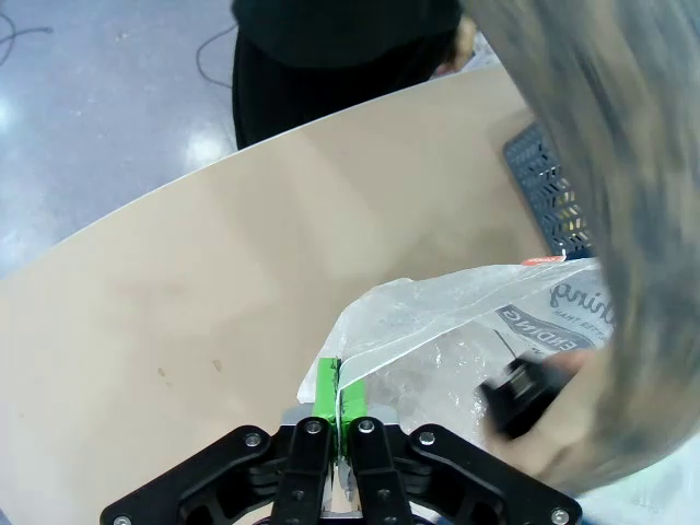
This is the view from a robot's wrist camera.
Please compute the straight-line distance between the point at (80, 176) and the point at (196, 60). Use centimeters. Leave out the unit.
36.6
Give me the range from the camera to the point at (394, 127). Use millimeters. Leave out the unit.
402
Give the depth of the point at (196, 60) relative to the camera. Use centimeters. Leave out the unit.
77.8
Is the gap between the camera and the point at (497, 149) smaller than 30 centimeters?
No
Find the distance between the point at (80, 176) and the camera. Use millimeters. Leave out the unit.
690
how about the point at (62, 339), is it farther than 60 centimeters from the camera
No
